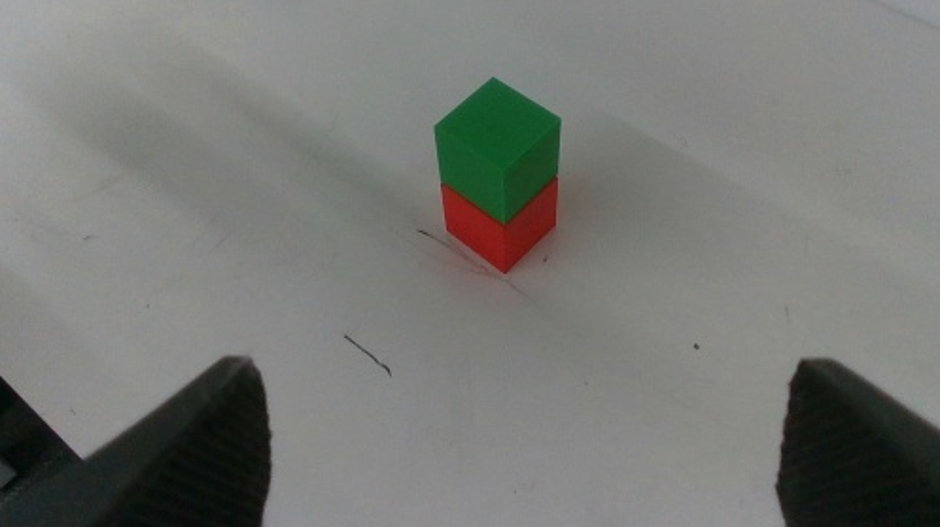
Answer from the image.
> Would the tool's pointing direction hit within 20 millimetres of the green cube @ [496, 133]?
no
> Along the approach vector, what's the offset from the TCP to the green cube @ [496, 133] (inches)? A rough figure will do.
~13 inches
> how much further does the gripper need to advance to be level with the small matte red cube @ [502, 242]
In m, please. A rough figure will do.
~0.36 metres
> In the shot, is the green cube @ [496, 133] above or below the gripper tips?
above
